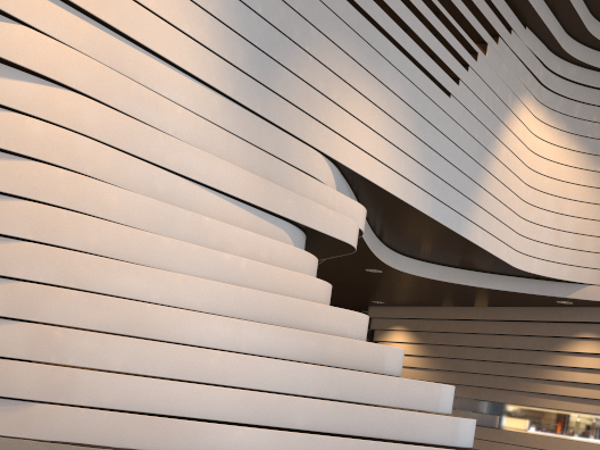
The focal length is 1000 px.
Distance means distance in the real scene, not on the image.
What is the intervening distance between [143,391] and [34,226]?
3.01 feet

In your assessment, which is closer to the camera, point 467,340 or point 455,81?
point 455,81

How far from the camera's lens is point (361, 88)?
24.3ft

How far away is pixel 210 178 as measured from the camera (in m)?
5.70

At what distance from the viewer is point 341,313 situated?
5864 mm

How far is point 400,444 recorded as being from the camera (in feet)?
17.4

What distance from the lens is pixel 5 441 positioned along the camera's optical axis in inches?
175

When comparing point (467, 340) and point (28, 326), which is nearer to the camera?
point (28, 326)

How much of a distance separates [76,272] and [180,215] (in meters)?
0.81

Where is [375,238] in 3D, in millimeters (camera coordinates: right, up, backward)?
(743, -134, -10003)

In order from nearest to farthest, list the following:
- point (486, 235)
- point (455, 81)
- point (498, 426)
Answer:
point (455, 81) < point (486, 235) < point (498, 426)

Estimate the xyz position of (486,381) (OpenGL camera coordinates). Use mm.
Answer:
(2564, -2118, -13599)

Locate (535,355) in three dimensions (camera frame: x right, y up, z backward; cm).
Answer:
(304, -166, -1287)

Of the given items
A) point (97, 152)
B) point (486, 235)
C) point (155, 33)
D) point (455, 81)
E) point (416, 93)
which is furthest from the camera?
point (486, 235)

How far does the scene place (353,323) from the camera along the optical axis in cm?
594

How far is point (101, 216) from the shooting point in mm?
4896

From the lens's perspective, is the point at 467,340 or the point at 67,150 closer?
the point at 67,150

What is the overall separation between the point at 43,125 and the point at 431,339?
10611mm

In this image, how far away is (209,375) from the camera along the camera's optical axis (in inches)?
196

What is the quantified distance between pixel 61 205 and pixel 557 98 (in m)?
7.92

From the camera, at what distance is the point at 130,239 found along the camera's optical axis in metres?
4.99

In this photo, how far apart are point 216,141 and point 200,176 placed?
0.94ft

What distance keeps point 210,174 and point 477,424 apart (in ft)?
30.2
